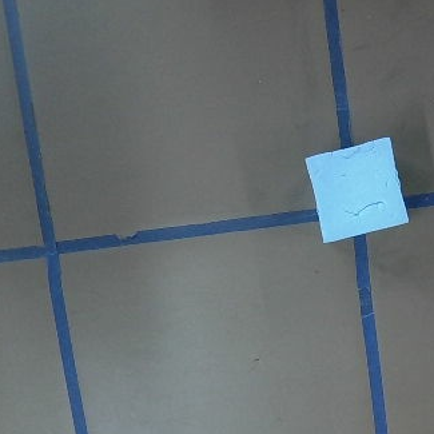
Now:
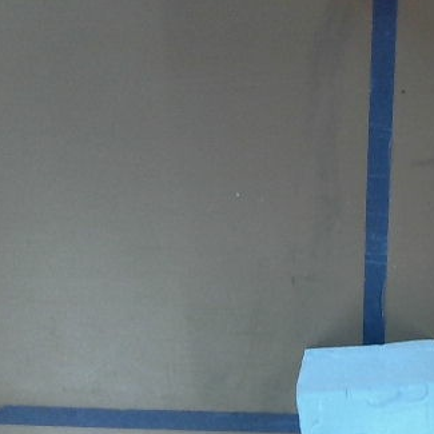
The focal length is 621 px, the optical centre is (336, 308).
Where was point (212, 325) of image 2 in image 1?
[254, 161]
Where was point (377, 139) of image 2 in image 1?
[332, 38]
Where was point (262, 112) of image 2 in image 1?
[267, 33]
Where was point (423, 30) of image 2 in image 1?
out of view
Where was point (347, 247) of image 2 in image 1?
[325, 102]
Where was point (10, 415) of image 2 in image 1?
[140, 237]
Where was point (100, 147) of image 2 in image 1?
[180, 67]
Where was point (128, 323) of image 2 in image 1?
[206, 168]
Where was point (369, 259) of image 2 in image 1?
[338, 107]
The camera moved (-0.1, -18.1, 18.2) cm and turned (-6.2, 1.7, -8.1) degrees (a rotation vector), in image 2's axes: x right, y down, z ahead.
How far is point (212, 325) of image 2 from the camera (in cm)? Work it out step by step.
In image 1: (254, 161)
Lens distortion: small
Corrected for the turn = (254, 161) rotated by (6.2, -1.7, 8.1) degrees = (259, 75)
Disparity in y = 75 - 325 = -250 px
Pixels from centre = 75 - 308 = -233 px
Depth = (focal length * move down - pixels from centre * move ahead) / disparity = (621 * (-18.1) - (-233) * 18.2) / (-250) = (-11240.1 - (-4240.6)) / (-250) = -6999.5 / (-250) = 28.0 cm
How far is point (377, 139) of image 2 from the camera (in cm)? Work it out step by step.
In image 1: (332, 38)
Lens distortion: small
Corrected for the turn = (332, 38) rotated by (6.2, -1.7, 8.1) degrees = (358, -45)
Disparity in y = -45 - 139 = -184 px
Pixels from centre = -45 - 308 = -353 px
Depth = (focal length * move down - pixels from centre * move ahead) / disparity = (621 * (-18.1) - (-353) * 18.2) / (-184) = (-11240.1 - (-6424.6)) / (-184) = -4815.5 / (-184) = 26.2 cm
